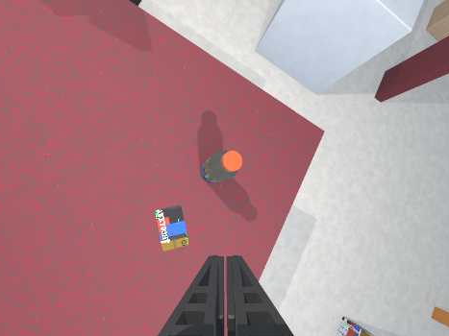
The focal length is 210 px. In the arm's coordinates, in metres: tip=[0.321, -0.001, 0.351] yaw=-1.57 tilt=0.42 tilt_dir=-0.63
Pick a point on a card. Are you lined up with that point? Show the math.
Card: at (171, 228)
Spot straight below the gripper: (179, 205)
Error right in the image ≈ -0.017 m
Error up in the image ≈ -0.046 m
Image right, in the arm's axes = (cos(yaw), sin(yaw)) = (cos(-1.57), sin(-1.57)) = (0.001, -1.000)
Image up, in the arm's axes = (-sin(yaw), cos(yaw)) = (1.000, 0.001)
Move = error right · image right + error up · image up = -0.017 · (0.001, -1.000) + (-0.046) · (1.000, 0.001) = (-0.046, 0.017) m
Target = tip + move = (0.321, -0.001) + (-0.046, 0.017) = (0.275, 0.016) m
Length of the move = √((-0.046)² + 0.017²) = 0.049 m
Lined up (within 0.02 m)? 0.049 ≥ 0.02, so no
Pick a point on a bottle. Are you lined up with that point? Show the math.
Bottle: at (216, 167)
Spot straight below the gripper: (179, 205)
Error right in the image ≈ 0.051 m
Error up in the image ≈ 0.067 m
Image right, in the arm's axes = (cos(yaw), sin(yaw)) = (cos(-1.57), sin(-1.57)) = (0.001, -1.000)
Image up, in the arm's axes = (-sin(yaw), cos(yaw)) = (1.000, 0.001)
Move = error right · image right + error up · image up = 0.051 · (0.001, -1.000) + 0.067 · (1.000, 0.001) = (0.067, -0.051) m
Target = tip + move = (0.321, -0.001) + (0.067, -0.051) = (0.388, -0.052) m
Length of the move = √(0.067² + (-0.051)²) = 0.084 m
Lined up (within 0.02 m)? 0.084 ≥ 0.02, so no
